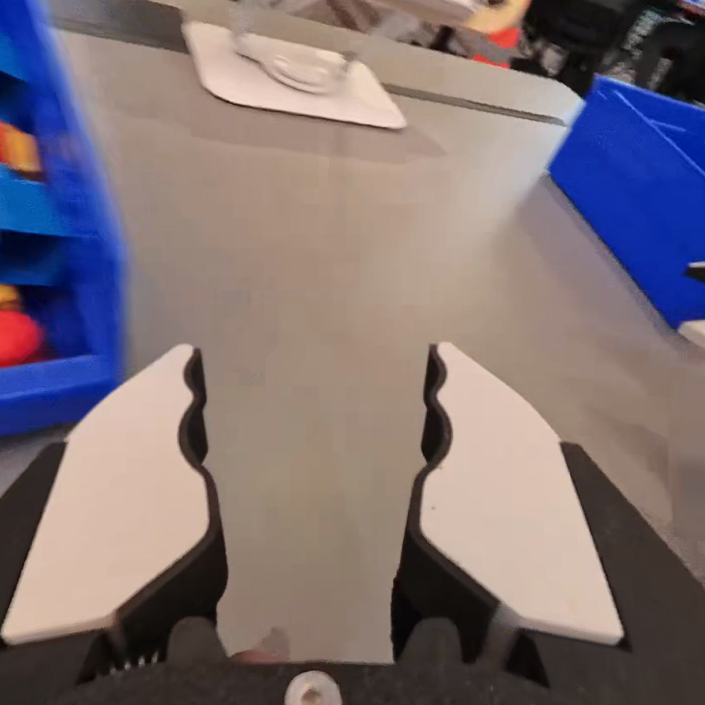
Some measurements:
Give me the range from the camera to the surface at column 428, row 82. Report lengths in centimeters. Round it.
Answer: 67
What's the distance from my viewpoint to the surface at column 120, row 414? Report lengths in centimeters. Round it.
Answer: 9
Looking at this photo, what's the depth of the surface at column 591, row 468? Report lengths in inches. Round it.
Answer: 3
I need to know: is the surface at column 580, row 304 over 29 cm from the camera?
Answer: yes
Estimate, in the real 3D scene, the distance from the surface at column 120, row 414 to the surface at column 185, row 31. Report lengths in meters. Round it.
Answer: 0.57
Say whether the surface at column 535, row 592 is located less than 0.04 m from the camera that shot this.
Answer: no
